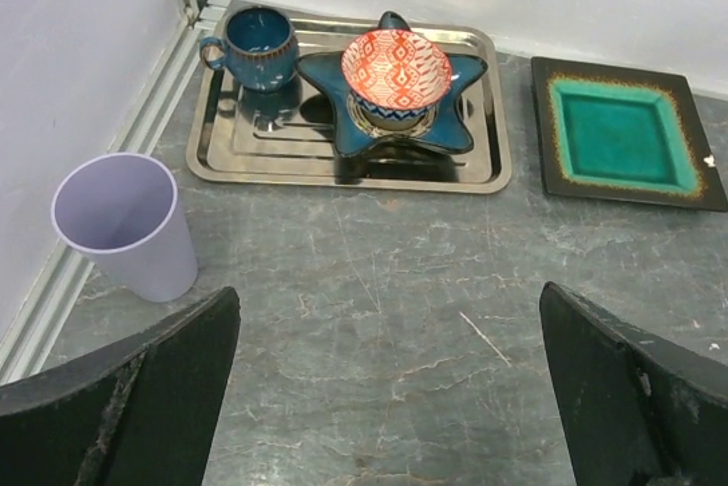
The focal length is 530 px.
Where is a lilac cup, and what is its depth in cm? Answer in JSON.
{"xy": [115, 206], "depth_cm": 41.2}
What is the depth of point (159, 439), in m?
0.100
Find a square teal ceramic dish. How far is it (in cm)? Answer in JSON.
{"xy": [621, 129], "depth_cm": 62.0}
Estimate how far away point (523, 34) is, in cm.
68.7
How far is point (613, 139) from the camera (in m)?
0.610
